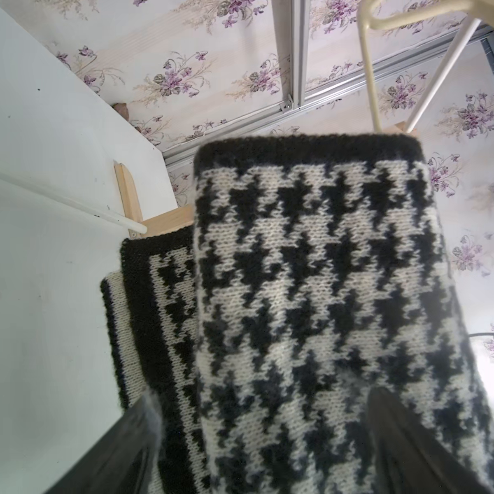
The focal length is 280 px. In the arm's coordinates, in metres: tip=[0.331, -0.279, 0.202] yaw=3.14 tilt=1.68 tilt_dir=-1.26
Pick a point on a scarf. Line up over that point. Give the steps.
Scarf: at (305, 278)
Spot straight below the gripper: left of the image
Gap right in the image: about -0.028 m (as if seen from straight overhead; perspective puts the point's pixel right of the landing spot)
Gap up in the image: about 0.019 m
Image right, in the arm's axes = (cos(yaw), sin(yaw)) = (cos(3.14), sin(3.14)) = (-1.000, 0.002)
Image up, in the arm's axes = (-sin(yaw), cos(yaw)) = (-0.002, -1.000)
Move = gap right * image right + gap up * image up = -0.028 * (-1.000, 0.002) + 0.019 * (-0.002, -1.000) = (0.028, -0.019) m
New position = tip + move = (0.331, -0.279) + (0.028, -0.019) = (0.359, -0.298) m
Distance to move = sqrt(0.028^2 + (-0.019)^2) = 0.034 m
Lined up before the move (within 0.02 m)? 0.034 >= 0.02, so no
